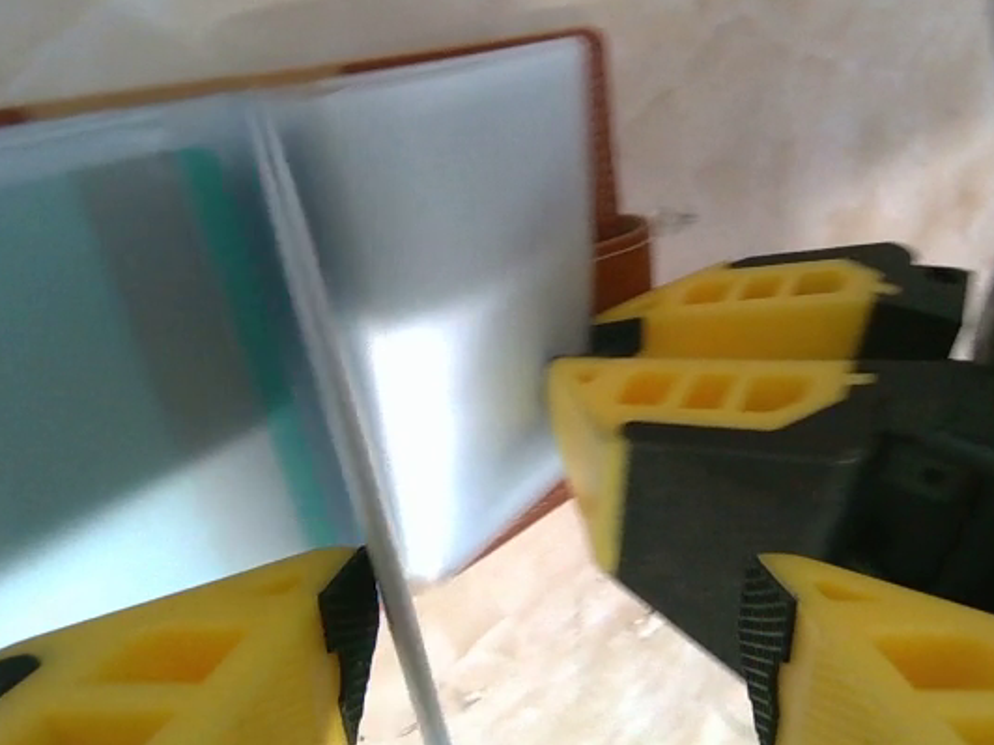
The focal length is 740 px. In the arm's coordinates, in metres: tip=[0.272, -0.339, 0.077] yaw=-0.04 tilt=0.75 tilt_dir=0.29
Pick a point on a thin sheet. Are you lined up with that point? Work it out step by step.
Thin sheet: pixel (359, 441)
Going straight down, the gripper lands at: (380, 465)
Error right in the picture ≈ -0.004 m
Error up in the picture ≈ 0.006 m
Picture right, in the arm's axes = (cos(yaw), sin(yaw)) = (cos(-0.04), sin(-0.04)) = (0.999, -0.040)
Picture up, in the arm's axes = (-sin(yaw), cos(yaw)) = (0.040, 0.999)
Move = error right * picture right + error up * picture up = -0.004 * (0.999, -0.040) + 0.006 * (0.040, 0.999) = (-0.004, 0.006) m
Goal = tip + move = (0.272, -0.339) + (-0.004, 0.006) = (0.268, -0.333) m
Distance to move = sqrt((-0.004)^2 + 0.006^2) = 0.007 m
Lined up (within 0.02 m)? 0.007 < 0.02, so yes
